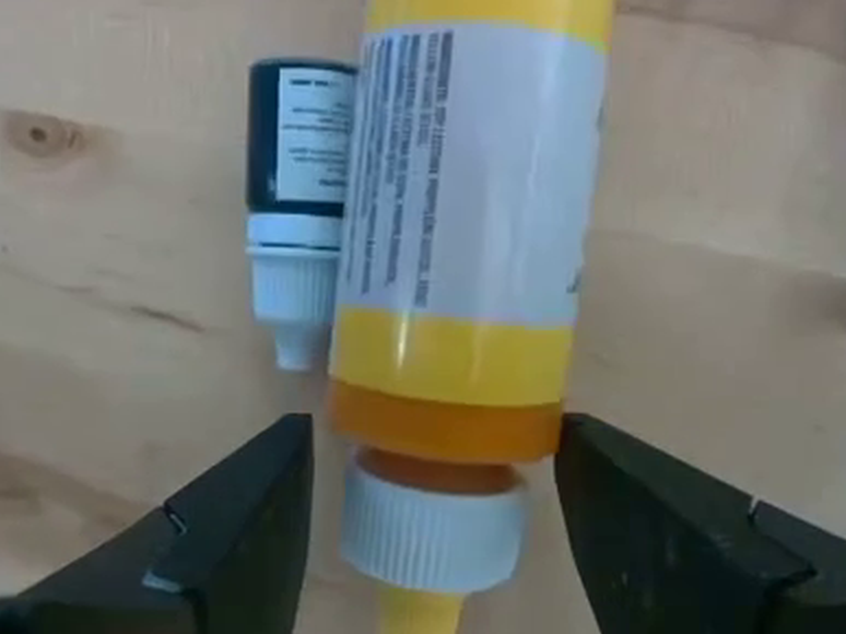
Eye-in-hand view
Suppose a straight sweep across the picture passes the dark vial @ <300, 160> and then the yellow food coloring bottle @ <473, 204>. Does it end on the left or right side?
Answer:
Right.
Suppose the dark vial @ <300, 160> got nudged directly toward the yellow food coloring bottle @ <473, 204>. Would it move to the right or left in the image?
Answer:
Right.
